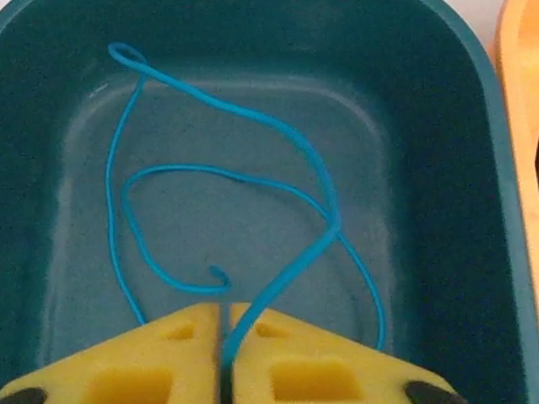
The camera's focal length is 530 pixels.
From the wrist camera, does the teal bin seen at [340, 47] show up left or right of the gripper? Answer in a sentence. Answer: To bring the tool in line with the teal bin seen at [340, 47], nudge it right.
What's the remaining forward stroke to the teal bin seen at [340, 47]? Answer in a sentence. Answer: The approach-axis offset between the TCP and the teal bin seen at [340, 47] is 128mm.
